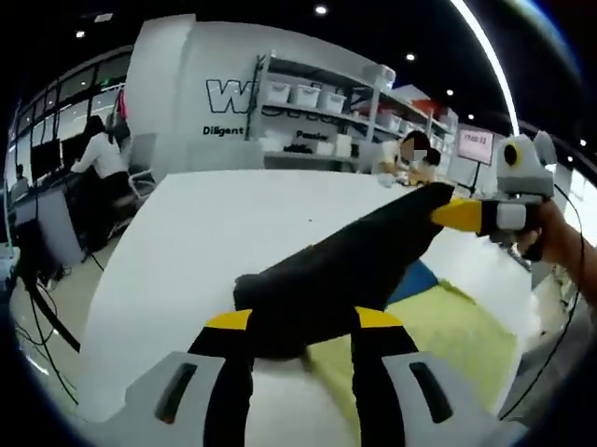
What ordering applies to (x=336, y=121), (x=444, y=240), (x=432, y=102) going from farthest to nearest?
(x=432, y=102) → (x=336, y=121) → (x=444, y=240)

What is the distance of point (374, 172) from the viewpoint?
166.9 centimetres

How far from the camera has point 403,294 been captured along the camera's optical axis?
0.287 m

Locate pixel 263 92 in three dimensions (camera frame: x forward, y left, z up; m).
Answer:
(1.628, 0.392, 1.303)

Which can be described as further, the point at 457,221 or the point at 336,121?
the point at 336,121

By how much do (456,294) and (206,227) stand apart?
0.555m

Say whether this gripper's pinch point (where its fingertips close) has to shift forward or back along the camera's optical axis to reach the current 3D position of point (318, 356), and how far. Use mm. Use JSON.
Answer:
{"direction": "forward", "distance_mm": 63}

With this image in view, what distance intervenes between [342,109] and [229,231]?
3.059m

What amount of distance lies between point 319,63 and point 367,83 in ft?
2.609

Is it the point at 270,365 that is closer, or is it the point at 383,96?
the point at 270,365

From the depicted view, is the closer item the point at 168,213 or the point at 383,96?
the point at 168,213

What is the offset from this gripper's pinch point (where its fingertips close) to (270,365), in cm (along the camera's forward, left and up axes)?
(4.8, 3.3, -10.4)

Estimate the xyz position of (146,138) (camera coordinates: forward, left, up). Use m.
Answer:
(1.317, 1.493, 0.817)

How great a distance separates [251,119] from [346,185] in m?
1.943

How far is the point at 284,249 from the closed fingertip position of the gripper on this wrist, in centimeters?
26.0

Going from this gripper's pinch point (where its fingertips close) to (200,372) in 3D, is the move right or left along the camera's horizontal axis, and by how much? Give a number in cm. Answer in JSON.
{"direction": "left", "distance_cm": 3.4}

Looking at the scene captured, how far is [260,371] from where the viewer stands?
164 millimetres

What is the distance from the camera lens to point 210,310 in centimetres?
22.5

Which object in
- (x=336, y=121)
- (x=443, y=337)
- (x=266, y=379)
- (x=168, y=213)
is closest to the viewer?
(x=266, y=379)

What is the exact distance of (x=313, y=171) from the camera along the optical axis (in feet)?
3.513

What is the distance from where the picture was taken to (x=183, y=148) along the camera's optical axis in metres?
1.949

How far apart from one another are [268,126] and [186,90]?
4.044ft

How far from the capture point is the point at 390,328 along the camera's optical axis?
80mm

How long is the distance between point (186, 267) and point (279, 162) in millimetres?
2465

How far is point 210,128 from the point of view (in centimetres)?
207.7

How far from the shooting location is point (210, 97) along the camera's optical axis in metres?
1.882

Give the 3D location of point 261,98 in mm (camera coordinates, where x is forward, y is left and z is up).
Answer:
(1644, 409, 1240)
